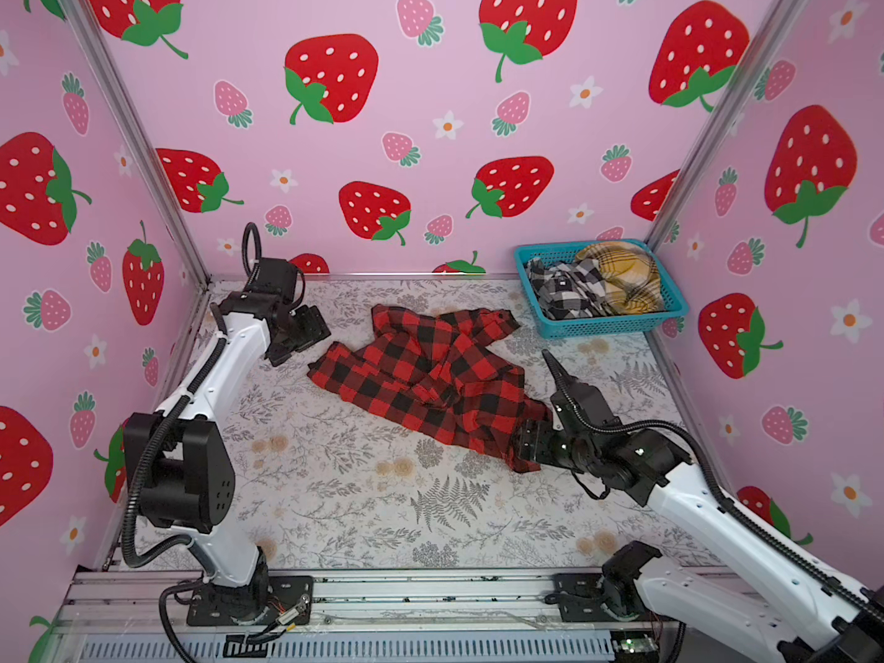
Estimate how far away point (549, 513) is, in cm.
84.7
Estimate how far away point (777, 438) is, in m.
0.802
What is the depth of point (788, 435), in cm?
78.0
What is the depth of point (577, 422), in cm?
61.6
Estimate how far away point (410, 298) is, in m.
1.196
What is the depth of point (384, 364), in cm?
102.1
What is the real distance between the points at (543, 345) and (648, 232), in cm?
41.3
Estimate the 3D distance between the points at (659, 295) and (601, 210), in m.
0.248
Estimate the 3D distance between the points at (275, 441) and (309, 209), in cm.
55.2
